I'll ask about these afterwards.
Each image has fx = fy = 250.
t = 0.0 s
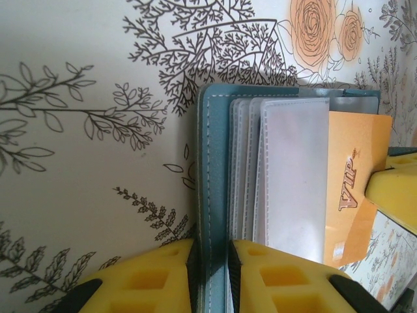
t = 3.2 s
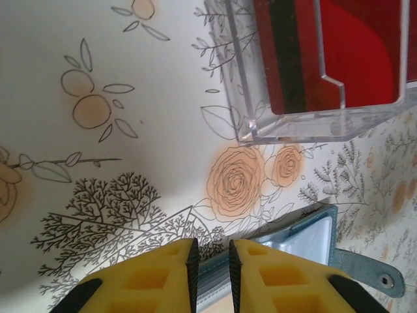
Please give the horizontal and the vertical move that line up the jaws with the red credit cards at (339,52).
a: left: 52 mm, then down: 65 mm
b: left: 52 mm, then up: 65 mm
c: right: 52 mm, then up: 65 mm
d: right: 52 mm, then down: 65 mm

c

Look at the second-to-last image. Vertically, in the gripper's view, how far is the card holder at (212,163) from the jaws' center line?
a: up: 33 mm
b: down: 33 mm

a

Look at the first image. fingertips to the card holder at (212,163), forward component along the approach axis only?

6 mm

